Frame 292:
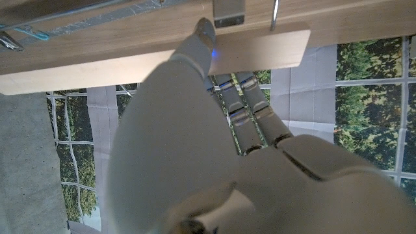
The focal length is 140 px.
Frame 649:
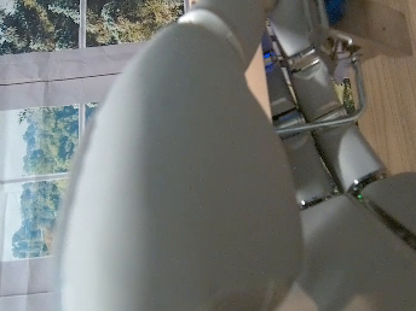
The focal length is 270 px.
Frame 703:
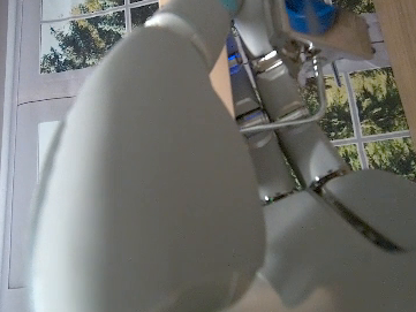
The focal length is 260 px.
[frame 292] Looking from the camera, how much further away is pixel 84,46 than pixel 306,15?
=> Roughly 0.096 meters
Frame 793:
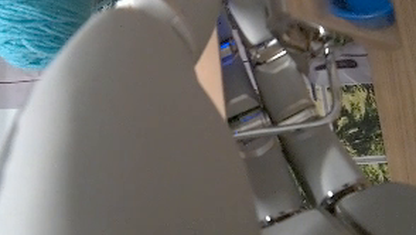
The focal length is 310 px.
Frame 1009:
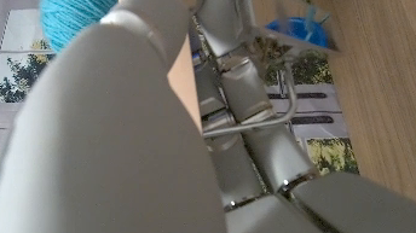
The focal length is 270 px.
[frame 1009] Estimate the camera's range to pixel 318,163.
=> Roughly 0.502 meters
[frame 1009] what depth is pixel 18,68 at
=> Roughly 0.517 meters
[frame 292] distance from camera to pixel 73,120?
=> Roughly 0.654 meters
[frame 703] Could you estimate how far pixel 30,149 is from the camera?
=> Roughly 0.494 meters
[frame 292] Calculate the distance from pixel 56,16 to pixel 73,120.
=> Roughly 0.603 meters
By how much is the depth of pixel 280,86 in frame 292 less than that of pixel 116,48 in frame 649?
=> 0.102 meters
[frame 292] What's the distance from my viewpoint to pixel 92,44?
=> Roughly 0.316 meters
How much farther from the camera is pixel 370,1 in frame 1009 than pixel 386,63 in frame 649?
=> 0.127 meters
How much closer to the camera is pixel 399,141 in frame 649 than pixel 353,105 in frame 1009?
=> 0.169 meters
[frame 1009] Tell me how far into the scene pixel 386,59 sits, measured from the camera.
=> Roughly 0.453 meters
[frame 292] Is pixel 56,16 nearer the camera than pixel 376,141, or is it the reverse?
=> Pixel 56,16
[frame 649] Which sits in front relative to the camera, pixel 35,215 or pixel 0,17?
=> Pixel 35,215
